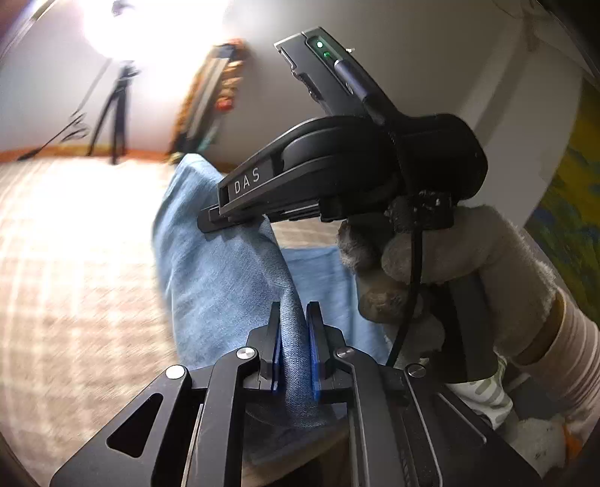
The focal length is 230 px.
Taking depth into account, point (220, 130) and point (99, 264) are 15.7 in apart.
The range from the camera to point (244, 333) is 4.5 in.
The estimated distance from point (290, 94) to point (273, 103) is 2.0 in.
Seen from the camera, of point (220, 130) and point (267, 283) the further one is point (220, 130).
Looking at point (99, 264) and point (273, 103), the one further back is point (273, 103).
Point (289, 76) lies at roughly 17.3 in from the camera.
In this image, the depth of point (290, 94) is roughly 18.7 in.
